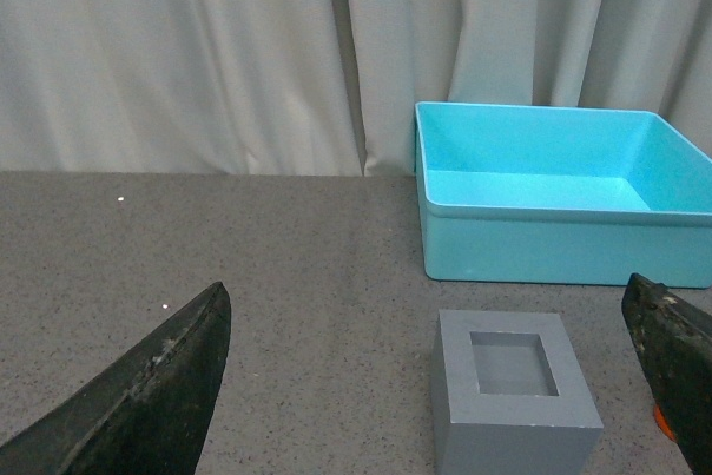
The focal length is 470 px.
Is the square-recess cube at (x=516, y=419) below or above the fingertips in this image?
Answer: below
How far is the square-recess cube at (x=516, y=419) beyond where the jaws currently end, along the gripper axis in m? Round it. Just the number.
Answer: 0.10
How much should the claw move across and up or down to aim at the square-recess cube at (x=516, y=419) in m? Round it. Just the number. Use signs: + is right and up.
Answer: 0.07, -0.18
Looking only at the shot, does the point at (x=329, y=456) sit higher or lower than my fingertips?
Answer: lower
